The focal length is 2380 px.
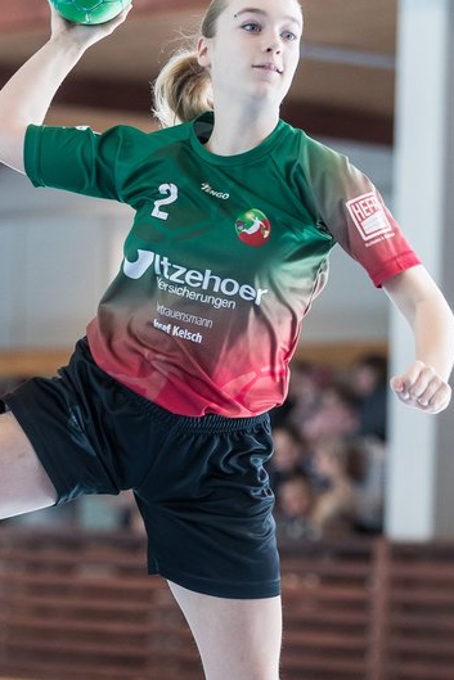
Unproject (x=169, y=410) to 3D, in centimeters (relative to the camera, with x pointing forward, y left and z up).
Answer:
(439, 11, -13)

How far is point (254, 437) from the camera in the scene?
447cm

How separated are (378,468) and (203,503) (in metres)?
10.6

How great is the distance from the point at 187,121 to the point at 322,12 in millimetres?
10039

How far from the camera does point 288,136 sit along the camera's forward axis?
444 cm

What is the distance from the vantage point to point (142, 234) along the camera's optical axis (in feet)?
14.5

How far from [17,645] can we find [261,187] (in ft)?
37.1

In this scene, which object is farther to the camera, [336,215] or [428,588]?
[428,588]

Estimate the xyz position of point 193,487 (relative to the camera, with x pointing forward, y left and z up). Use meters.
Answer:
(4.38, 0.06, -0.27)

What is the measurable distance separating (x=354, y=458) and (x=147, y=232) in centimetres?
1032

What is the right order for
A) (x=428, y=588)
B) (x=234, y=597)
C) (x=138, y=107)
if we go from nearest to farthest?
1. (x=234, y=597)
2. (x=428, y=588)
3. (x=138, y=107)

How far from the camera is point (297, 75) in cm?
1723

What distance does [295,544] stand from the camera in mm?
13992

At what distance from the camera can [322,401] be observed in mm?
16123

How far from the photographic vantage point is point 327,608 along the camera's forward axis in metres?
13.8

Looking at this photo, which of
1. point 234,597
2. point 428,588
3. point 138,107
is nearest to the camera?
point 234,597

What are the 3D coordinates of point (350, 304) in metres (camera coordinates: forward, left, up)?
(19.86, -1.03, 0.30)

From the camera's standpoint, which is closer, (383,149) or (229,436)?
(229,436)

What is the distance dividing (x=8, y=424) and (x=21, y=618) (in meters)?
11.1

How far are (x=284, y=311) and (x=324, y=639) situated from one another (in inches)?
370

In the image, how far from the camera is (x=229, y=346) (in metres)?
4.38

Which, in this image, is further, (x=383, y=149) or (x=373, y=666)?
(x=383, y=149)

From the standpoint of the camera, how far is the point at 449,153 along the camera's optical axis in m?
13.3
